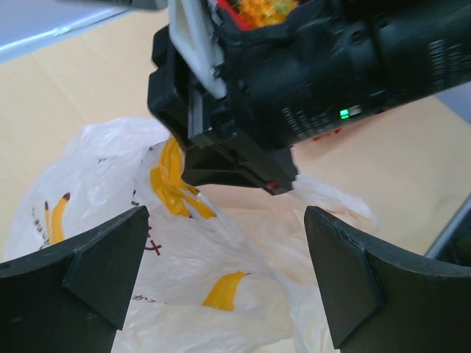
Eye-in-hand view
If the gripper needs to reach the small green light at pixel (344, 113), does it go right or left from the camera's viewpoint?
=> right
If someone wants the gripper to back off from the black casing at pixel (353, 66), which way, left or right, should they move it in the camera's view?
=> left
